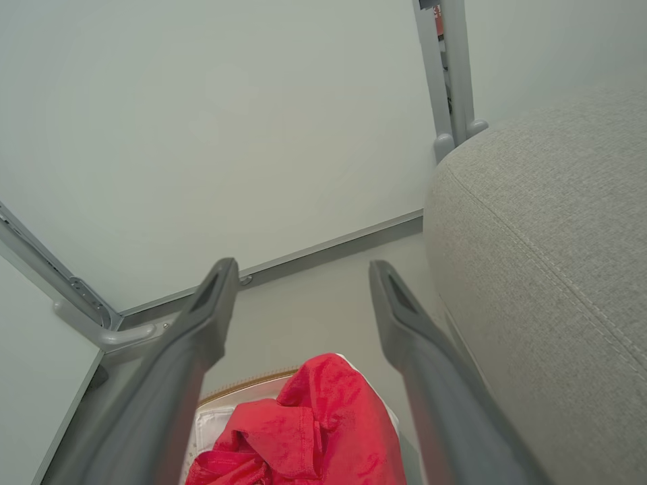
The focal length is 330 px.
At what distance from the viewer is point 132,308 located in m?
0.938

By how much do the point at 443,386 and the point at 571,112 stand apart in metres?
0.430

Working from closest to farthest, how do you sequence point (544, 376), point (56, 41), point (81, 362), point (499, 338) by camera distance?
point (544, 376), point (499, 338), point (56, 41), point (81, 362)

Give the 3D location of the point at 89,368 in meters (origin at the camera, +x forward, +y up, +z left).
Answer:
(0.767, -0.325, 0.608)

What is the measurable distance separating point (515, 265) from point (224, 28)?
0.607 meters

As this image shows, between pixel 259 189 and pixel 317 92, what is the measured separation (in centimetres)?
24.0

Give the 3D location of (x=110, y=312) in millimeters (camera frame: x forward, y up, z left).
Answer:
(936, -213, 655)

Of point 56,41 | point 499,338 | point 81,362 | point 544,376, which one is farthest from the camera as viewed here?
point 81,362

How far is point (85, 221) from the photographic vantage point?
0.771 m

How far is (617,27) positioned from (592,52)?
0.179 feet

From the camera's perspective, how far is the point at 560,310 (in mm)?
250

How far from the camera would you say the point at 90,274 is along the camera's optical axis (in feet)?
2.822

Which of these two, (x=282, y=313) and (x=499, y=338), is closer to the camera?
(x=499, y=338)

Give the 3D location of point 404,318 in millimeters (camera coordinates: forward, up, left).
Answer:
(84, -19, -20)

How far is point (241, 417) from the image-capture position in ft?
1.490

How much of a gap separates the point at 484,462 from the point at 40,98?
87.5 cm

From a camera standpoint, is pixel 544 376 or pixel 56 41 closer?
pixel 544 376

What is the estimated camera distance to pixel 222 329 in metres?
0.090

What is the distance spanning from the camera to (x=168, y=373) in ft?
0.218

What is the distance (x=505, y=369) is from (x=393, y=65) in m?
0.569

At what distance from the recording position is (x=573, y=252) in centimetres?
26.1

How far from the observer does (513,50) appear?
25.99 inches

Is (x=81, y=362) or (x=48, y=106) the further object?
(x=81, y=362)
